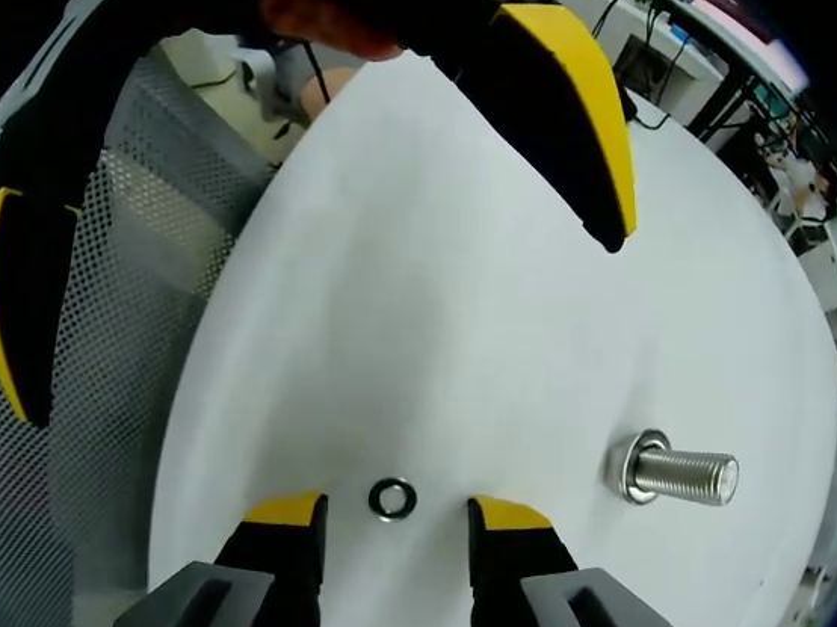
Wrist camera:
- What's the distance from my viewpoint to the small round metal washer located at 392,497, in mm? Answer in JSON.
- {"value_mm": 124}
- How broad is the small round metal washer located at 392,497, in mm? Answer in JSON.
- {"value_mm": 20}
